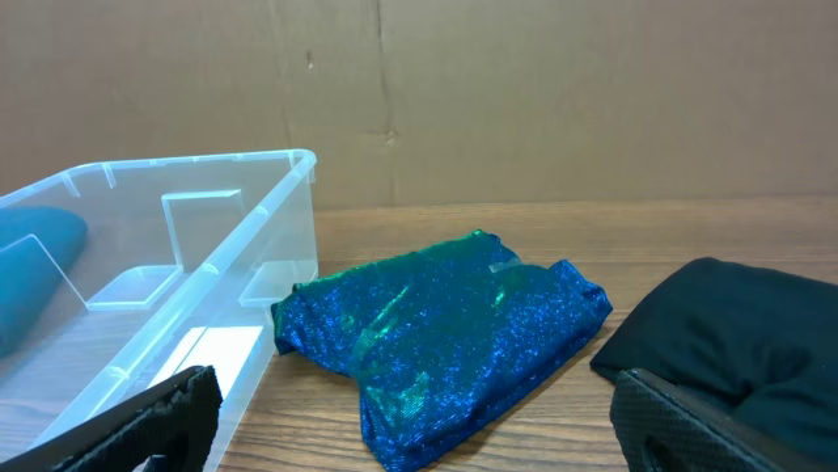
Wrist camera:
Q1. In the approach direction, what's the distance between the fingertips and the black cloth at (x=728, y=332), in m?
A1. 0.171 m

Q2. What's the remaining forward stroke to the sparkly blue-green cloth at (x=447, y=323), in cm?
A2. 20.2 cm

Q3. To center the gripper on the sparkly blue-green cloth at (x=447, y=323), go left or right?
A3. Right

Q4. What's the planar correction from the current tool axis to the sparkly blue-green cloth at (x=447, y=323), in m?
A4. Right: 0.024 m / down: 0.130 m

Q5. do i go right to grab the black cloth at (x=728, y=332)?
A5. Yep

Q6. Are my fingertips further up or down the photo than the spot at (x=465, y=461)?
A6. Up

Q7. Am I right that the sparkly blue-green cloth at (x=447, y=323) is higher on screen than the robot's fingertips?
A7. Yep

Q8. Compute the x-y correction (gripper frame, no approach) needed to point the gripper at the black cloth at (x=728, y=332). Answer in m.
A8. Right: 0.220 m / down: 0.115 m

